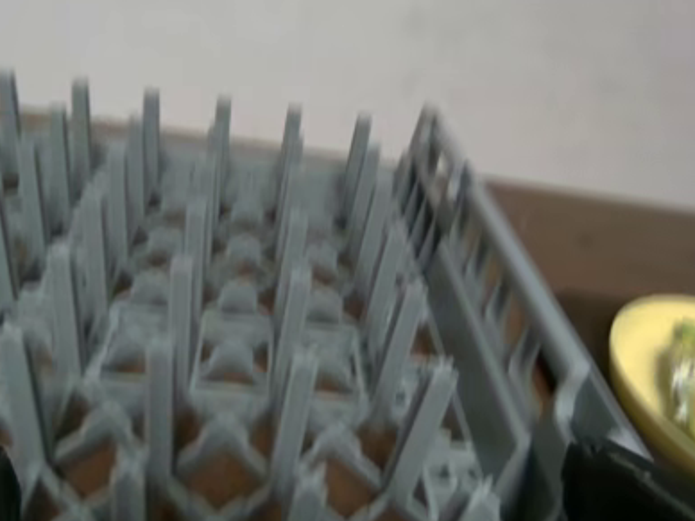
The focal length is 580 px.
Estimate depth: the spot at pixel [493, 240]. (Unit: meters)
0.314
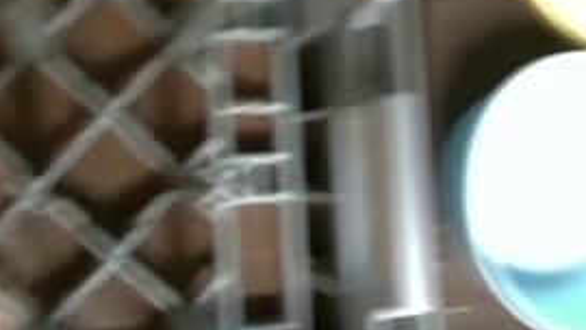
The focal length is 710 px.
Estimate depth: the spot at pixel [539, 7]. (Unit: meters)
0.346
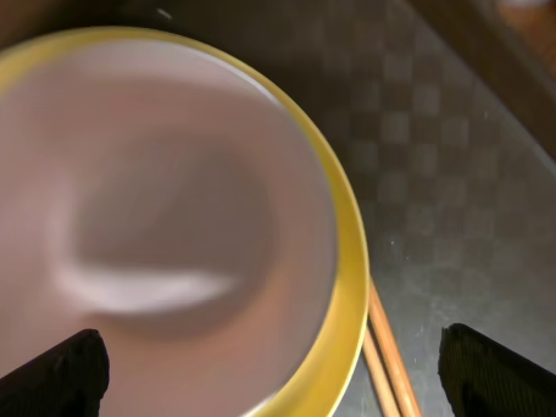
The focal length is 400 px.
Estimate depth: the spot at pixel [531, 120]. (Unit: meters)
0.163
